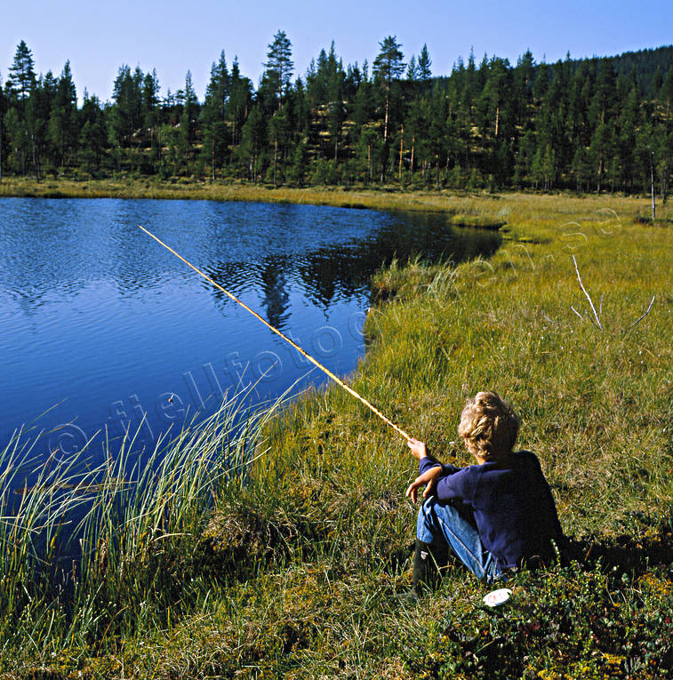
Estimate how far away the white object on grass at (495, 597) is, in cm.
250.4
